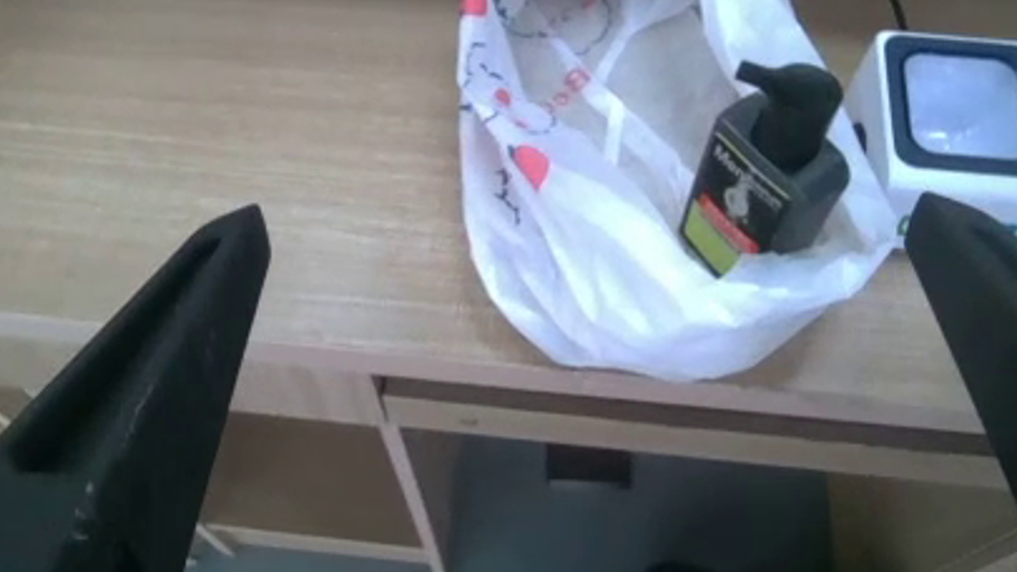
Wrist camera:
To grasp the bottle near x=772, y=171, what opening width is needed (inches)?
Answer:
2.5 in
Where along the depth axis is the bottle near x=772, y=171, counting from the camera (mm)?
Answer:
375 mm
